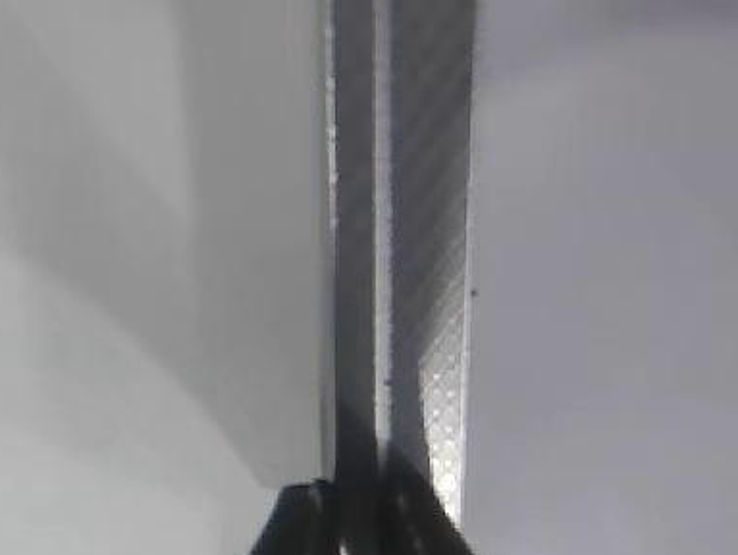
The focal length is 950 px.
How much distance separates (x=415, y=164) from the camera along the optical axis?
110 millimetres

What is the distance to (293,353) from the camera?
0.117m

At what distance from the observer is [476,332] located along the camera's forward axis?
119 millimetres

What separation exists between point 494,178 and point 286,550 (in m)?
0.048

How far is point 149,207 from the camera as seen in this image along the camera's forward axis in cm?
10.8

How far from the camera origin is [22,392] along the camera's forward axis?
115 millimetres

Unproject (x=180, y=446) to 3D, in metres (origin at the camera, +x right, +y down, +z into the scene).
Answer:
(-0.024, 0.022, 0.120)

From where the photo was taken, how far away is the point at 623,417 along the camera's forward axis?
0.412 feet

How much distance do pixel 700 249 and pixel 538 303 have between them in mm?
21

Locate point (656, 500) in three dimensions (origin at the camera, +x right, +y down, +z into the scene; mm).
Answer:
(39, 31, 131)

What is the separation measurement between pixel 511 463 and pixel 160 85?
0.066m

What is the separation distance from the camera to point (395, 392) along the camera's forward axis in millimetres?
119

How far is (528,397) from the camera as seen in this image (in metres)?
0.123

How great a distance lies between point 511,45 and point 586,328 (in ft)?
0.121

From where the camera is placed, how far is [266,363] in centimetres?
11.7

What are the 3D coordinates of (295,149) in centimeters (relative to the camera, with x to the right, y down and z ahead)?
(-0.8, -1.5, 10.8)

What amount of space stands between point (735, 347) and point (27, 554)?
96 millimetres

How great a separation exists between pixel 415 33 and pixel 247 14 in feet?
0.060
